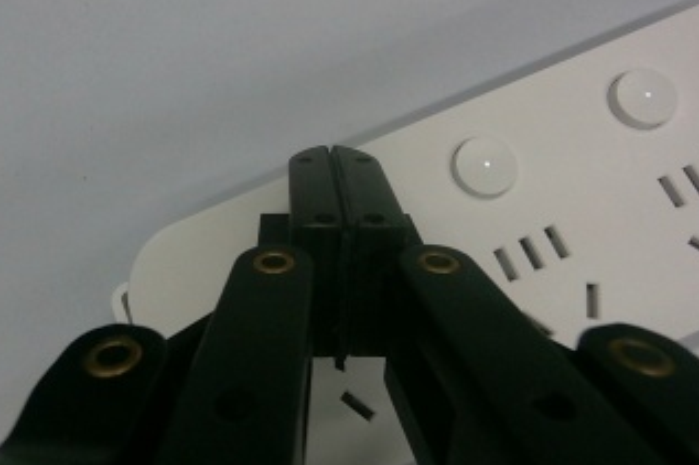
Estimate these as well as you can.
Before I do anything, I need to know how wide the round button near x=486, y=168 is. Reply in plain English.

Just about 1.5 cm.

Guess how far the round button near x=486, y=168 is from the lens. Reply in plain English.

11.1 cm, roughly.

